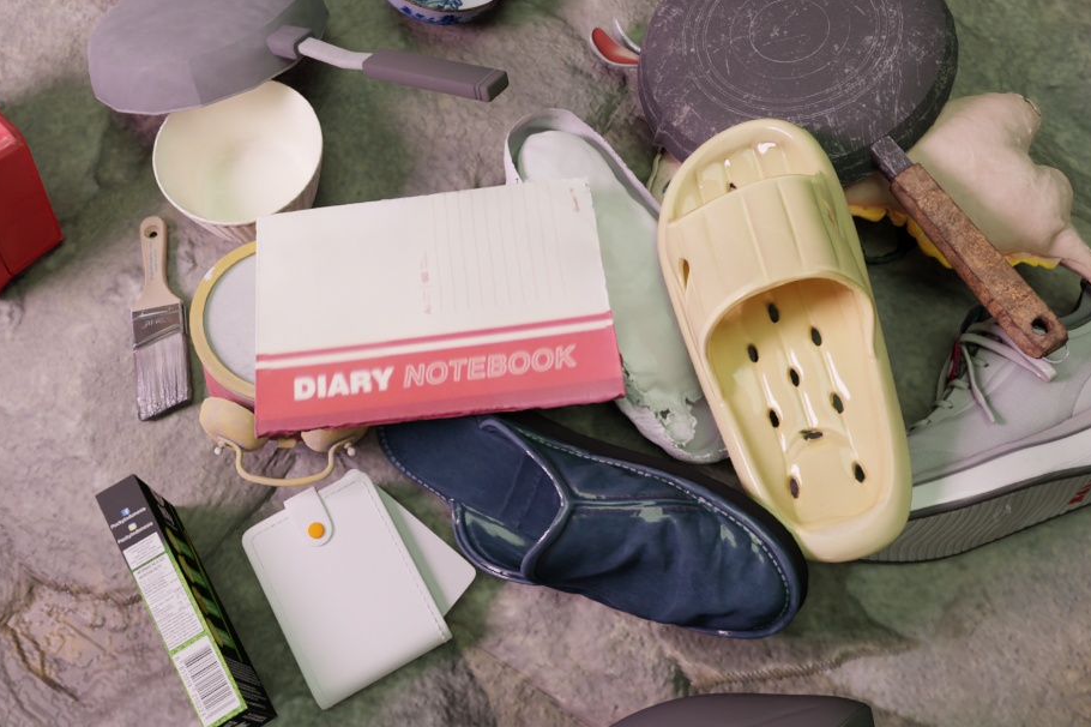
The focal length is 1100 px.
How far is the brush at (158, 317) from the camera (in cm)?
75.3
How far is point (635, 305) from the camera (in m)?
0.663
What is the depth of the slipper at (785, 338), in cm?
60.7
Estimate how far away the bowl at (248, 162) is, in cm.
76.4
